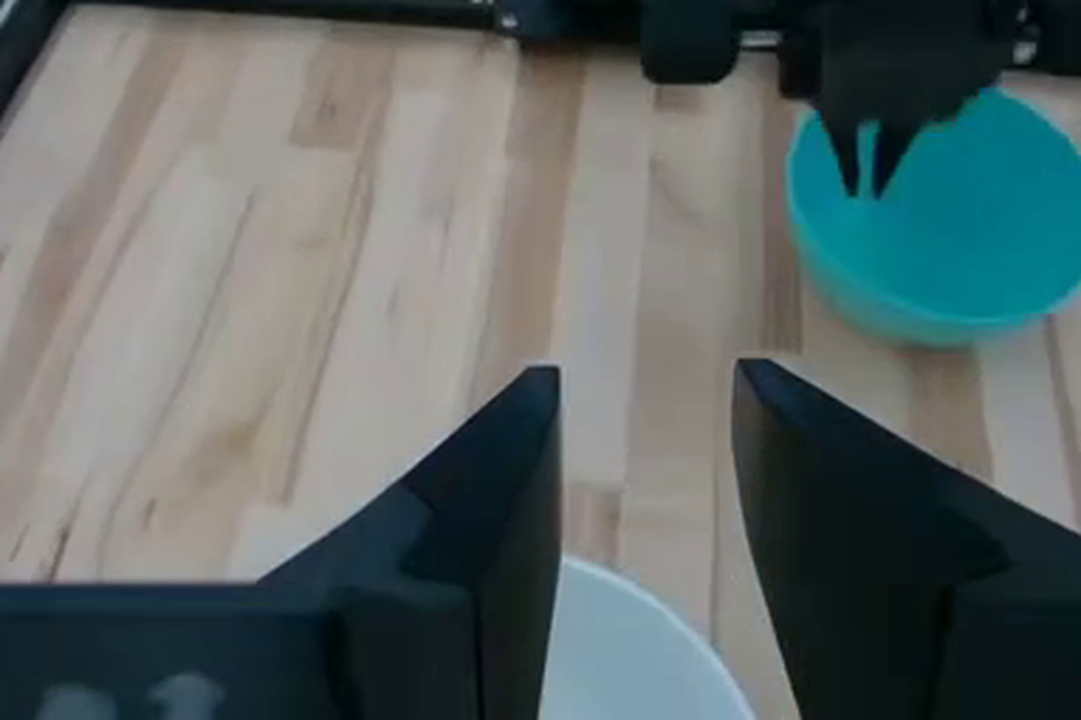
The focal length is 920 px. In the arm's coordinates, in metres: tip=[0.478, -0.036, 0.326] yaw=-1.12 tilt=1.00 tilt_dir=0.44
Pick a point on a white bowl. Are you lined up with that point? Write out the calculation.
White bowl: pixel (642, 687)
Going straight down, the gripper lands: below the picture
Error right in the picture ≈ 0.016 m
Error up in the picture ≈ 0.007 m
Picture right, in the arm's axes = (cos(yaw), sin(yaw)) = (cos(-1.12), sin(-1.12)) = (0.436, -0.900)
Picture up, in the arm's axes = (-sin(yaw), cos(yaw)) = (0.900, 0.436)
Move = error right × picture right + error up × picture up = 0.016 × (0.436, -0.900) + 0.007 × (0.900, 0.436) = (0.013, -0.011) m
Goal = tip + move = (0.478, -0.036) + (0.013, -0.011) = (0.491, -0.047) m
Length of the move = √(0.013² + (-0.011)²) = 0.017 m
Lined up (within 0.02 m)? 0.017 < 0.02, so yes
